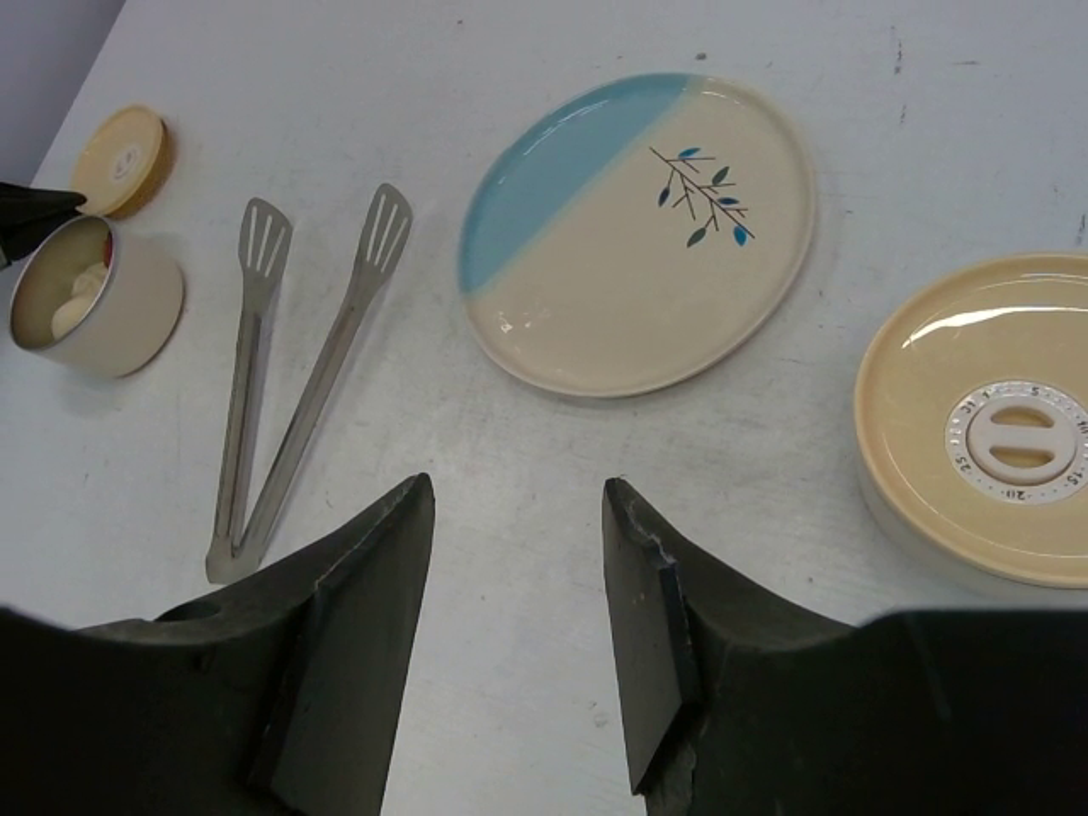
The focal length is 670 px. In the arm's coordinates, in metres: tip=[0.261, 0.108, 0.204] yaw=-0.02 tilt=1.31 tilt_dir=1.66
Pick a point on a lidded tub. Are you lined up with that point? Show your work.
Lidded tub: at (995, 425)
Spot straight below the gripper: (690, 599)
Offset right in the picture: about 0.121 m
Offset up in the picture: about 0.041 m
Picture right, in the arm's axes = (cos(yaw), sin(yaw)) = (cos(-0.02), sin(-0.02)) = (1.000, -0.020)
Picture up, in the arm's axes = (-sin(yaw), cos(yaw)) = (0.020, 1.000)
Move = offset right * picture right + offset up * picture up = 0.121 * (1.000, -0.020) + 0.041 * (0.020, 1.000) = (0.122, 0.039) m
Goal = tip + move = (0.261, 0.108) + (0.122, 0.039) = (0.383, 0.147) m
Length of the move = sqrt(0.122^2 + 0.039^2) = 0.128 m
Lined up (within 0.02 m)? 0.128 >= 0.02, so no
